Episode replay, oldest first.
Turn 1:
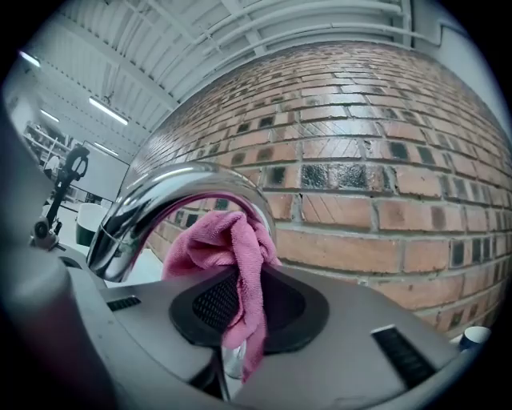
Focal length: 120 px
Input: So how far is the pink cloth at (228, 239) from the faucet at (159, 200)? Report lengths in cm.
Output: Approx. 6.8cm
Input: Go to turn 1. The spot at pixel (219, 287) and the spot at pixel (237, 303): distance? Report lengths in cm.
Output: Approx. 4.3cm
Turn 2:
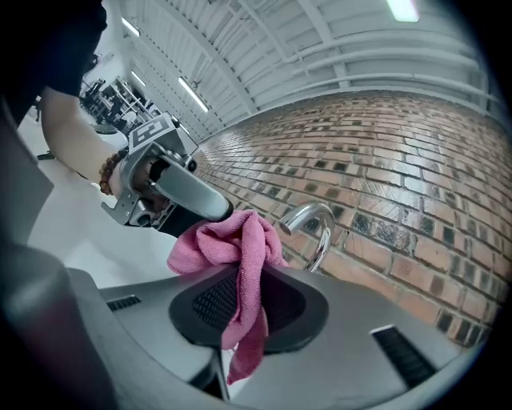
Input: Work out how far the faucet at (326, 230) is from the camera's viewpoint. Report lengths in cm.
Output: Approx. 18.5cm
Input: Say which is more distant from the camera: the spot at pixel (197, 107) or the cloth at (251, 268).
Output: The spot at pixel (197, 107)
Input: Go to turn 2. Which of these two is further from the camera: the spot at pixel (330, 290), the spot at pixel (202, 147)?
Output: The spot at pixel (202, 147)
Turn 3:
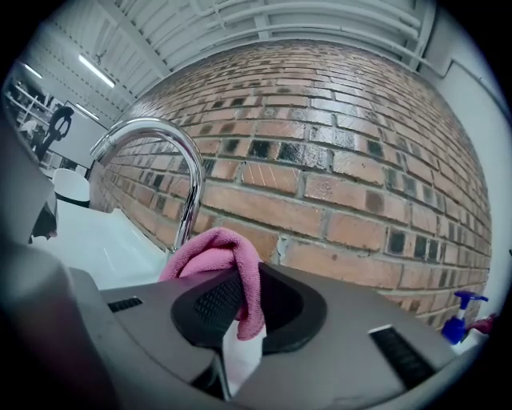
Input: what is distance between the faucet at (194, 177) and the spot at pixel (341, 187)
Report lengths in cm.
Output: Approx. 24.1cm
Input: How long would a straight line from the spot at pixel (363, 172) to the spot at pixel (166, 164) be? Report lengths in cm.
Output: Approx. 51.5cm
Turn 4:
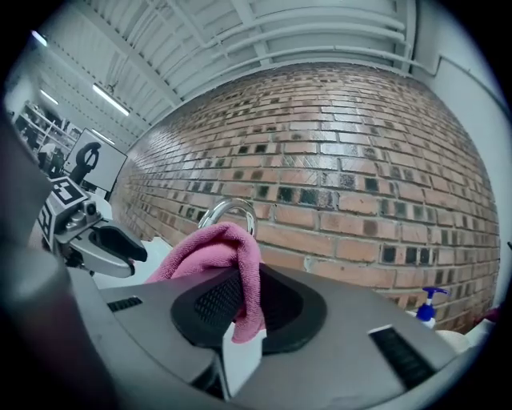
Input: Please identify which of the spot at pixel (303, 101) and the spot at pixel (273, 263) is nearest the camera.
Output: The spot at pixel (273, 263)
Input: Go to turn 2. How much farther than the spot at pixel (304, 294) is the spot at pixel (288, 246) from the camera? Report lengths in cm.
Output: Approx. 26.3cm
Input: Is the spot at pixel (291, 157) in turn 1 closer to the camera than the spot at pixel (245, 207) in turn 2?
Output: Yes
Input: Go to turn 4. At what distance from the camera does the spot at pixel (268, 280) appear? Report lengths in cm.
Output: Approx. 8.7cm
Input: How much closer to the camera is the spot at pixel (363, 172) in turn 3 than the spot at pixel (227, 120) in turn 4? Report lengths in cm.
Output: 44.0cm
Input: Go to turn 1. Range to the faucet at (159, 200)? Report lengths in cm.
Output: Approx. 4.7cm
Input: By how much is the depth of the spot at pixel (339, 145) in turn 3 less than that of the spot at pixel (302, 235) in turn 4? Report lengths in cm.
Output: 9.5cm
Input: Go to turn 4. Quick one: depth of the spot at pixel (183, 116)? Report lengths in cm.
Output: Approx. 103.8cm
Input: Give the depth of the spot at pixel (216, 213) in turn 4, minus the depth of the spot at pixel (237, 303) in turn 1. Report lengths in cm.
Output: 7.9cm
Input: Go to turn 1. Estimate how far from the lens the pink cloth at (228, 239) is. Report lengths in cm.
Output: Approx. 10.2cm
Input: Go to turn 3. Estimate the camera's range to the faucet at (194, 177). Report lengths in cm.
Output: Approx. 15.7cm
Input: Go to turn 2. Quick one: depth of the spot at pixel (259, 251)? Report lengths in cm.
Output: Approx. 9.7cm
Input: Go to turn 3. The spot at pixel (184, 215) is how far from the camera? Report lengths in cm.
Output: Approx. 16.1cm
